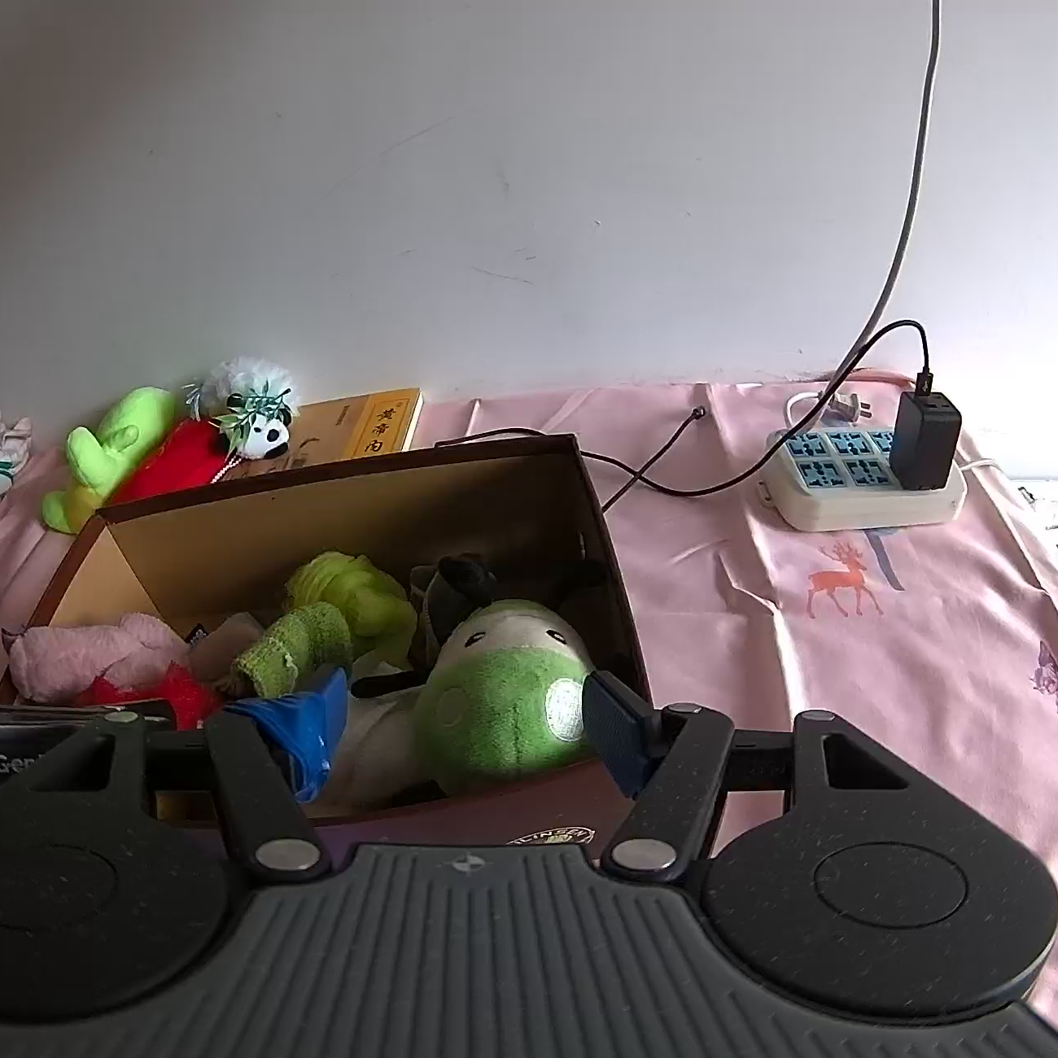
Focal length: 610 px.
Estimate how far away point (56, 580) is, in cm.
31.0
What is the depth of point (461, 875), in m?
0.054
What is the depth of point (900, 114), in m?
0.354
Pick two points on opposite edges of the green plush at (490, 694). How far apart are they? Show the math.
True size: about 7.0 cm
Endpoints: (414, 714), (591, 668)
Apparent size = sqrt((591 - 414)^2 + (714 - 668)^2) = 183 px
